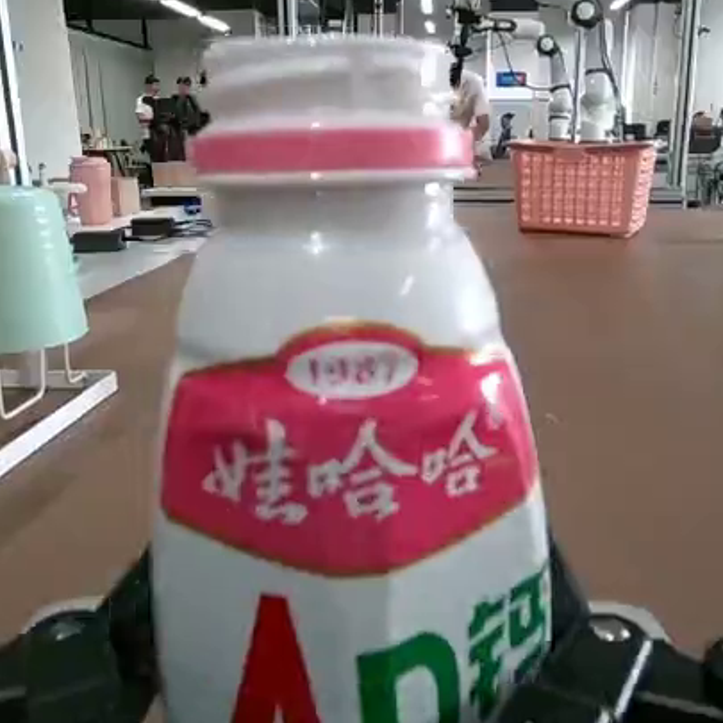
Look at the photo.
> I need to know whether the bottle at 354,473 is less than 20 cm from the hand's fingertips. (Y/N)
Y
